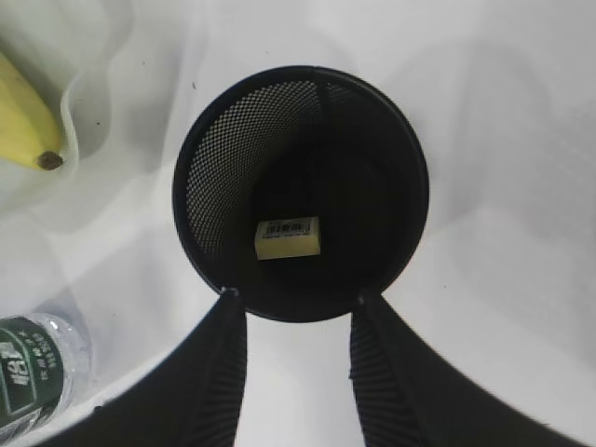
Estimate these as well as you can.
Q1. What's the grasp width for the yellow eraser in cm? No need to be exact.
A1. 3

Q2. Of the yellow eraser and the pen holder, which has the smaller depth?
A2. pen holder

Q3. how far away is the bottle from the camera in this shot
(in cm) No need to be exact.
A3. 21

